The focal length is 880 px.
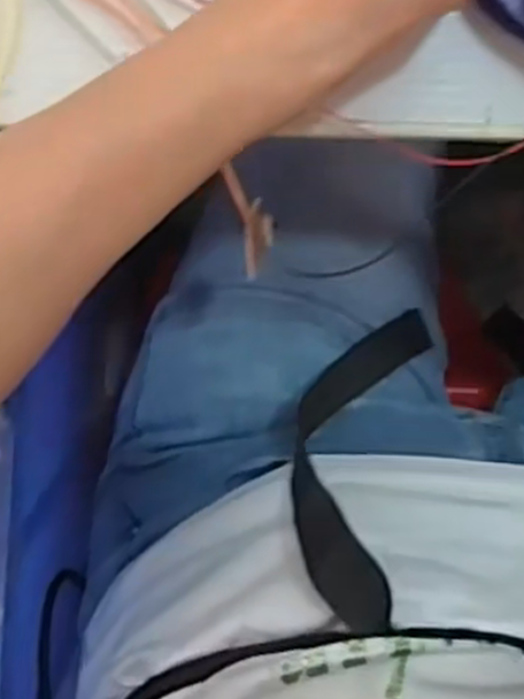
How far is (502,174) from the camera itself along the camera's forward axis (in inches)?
38.45

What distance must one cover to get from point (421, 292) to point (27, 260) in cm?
34.1

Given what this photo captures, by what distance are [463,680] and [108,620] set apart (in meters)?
0.186

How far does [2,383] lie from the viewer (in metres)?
0.270

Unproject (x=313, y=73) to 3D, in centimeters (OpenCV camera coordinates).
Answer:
(1.5, -7.9, 24.4)

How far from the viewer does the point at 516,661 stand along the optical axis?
33.9 centimetres

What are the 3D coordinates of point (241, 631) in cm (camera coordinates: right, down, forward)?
(-0.9, 10.7, 38.4)

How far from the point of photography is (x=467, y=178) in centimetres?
96.1

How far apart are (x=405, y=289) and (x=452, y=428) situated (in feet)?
0.381

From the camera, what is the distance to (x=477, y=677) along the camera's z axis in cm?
32.6

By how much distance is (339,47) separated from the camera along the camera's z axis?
242 mm

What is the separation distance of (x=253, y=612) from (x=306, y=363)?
135 mm

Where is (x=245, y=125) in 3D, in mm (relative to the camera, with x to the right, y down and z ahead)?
(-5, -64, 245)

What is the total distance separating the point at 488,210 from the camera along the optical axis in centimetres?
98.2

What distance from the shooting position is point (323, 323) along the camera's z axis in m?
0.490

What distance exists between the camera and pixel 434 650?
0.335 m
